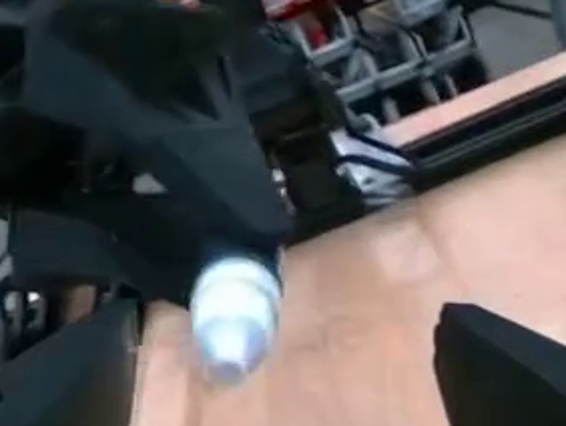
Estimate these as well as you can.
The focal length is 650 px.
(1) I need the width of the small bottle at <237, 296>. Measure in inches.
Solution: 0.6 in
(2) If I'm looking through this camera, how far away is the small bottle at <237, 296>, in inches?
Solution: 4.9 in
